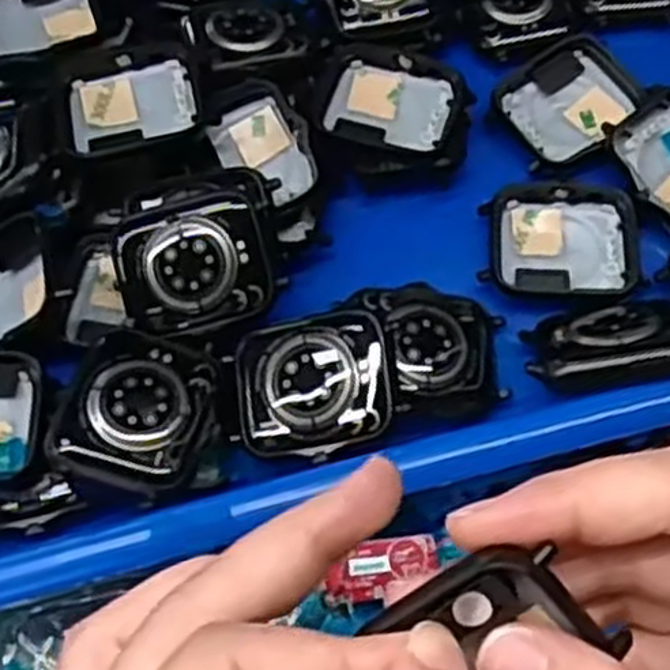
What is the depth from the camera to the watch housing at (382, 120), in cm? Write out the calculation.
Opposite edges: (311, 115), (469, 115)
Real span across the view ≈ 4.8 cm
Span in pixels = 469 − 311 = 158 px
Focal length ≈ 1010 px
Distance from the camera = focal length × real span ÷ span in pixels = 1010 × 4.8 ÷ 158 = 30.7 cm
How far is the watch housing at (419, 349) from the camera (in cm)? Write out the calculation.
Opposite edges: (338, 307), (483, 308)
Real span across the view ≈ 3.9 cm
Span in pixels = √((483 − 338)² + (308 − 307)²) = 145 px
Distance from the camera = focal length × real span ÷ span in pixels = 1010 × 3.9 ÷ 145 = 27.2 cm
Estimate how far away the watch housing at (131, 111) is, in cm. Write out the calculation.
Opposite edges: (62, 104), (200, 104)
Real span across the view ≈ 4.1 cm
Span in pixels = 200 − 62 = 138 px
Distance from the camera = focal length × real span ÷ span in pixels = 1010 × 4.1 ÷ 138 = 30.0 cm
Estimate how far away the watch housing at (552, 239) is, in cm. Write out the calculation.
Opposite edges: (489, 239), (637, 239)
Real span across the view ≈ 4.4 cm
Span in pixels = 637 − 489 = 148 px
Distance from the camera = focal length × real span ÷ span in pixels = 1010 × 4.4 ÷ 148 = 30.0 cm
